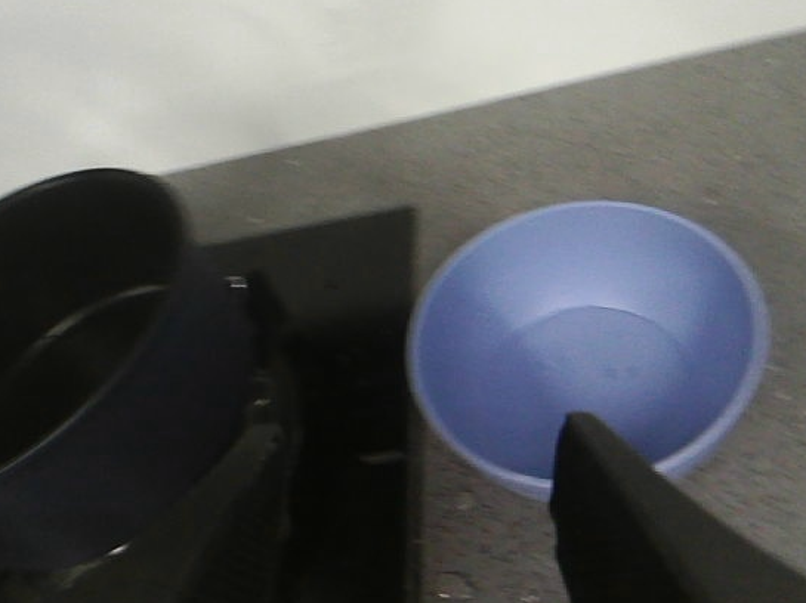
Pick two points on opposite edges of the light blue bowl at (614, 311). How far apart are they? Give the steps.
Real size ≈ 14.8 cm
Edges: (410, 375), (766, 316)
Size in the image = √((766 − 410)² + (375 − 316)²) = 361 px
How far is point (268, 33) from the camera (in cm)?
51.2
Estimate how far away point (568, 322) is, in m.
0.386
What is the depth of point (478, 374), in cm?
37.1
